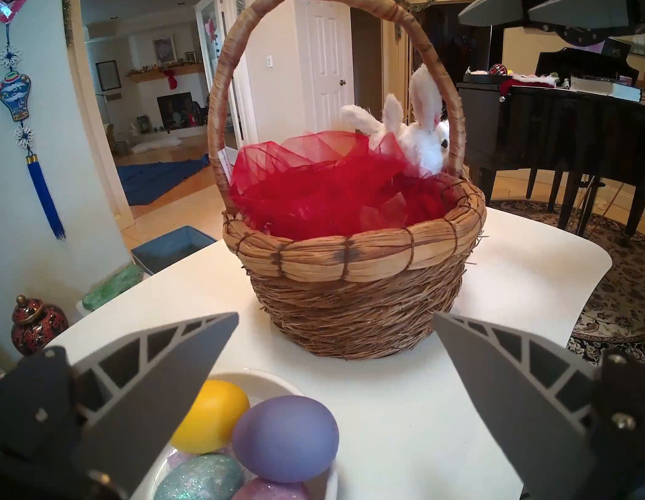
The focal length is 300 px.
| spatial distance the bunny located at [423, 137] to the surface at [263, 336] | 0.253 m |
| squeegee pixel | Not in this picture |
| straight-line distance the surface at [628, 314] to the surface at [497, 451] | 1.672 m |
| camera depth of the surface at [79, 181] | 1.097 m |
